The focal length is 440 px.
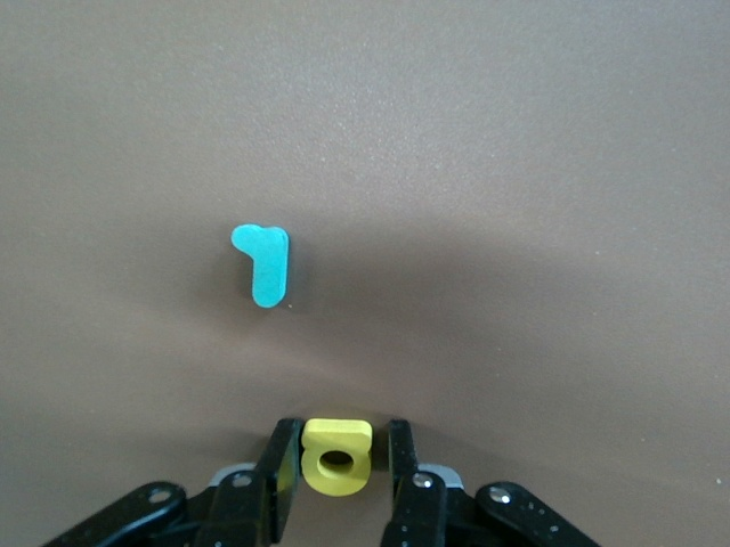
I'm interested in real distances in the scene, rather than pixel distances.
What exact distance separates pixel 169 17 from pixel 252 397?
0.12 m

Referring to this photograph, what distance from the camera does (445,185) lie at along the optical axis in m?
0.14

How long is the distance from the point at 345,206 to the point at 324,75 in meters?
0.04

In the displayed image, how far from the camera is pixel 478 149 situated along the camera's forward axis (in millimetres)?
137

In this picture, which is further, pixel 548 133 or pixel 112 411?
pixel 112 411

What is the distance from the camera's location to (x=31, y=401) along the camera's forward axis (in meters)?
0.16

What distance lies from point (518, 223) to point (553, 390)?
5.8 cm

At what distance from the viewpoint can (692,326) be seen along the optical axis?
144 millimetres

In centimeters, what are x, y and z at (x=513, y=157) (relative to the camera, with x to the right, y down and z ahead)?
(4.5, -3.8, 13.7)

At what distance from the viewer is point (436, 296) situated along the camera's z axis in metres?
0.14

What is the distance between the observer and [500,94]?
0.13 m

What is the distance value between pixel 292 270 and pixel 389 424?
6.3 cm

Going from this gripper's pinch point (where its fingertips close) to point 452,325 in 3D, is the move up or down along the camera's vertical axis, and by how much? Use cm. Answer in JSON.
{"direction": "up", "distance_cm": 4.7}

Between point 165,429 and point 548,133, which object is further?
point 165,429

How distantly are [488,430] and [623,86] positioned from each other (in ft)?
0.39

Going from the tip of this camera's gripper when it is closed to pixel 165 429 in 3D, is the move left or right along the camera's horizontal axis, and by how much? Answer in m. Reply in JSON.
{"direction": "left", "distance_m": 0.062}

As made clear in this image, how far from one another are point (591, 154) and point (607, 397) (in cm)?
8.1

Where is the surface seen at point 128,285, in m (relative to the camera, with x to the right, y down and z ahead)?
(-0.081, 0.002, 0.148)

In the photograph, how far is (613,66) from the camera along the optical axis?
131mm

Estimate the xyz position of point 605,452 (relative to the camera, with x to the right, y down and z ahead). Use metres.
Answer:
(0.083, 0.061, 0.153)

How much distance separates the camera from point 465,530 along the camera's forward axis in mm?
105

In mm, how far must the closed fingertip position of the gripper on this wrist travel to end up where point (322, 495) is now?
18

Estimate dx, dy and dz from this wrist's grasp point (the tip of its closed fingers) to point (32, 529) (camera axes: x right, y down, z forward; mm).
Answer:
(-115, 32, 0)

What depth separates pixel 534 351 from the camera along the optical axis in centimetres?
14.8
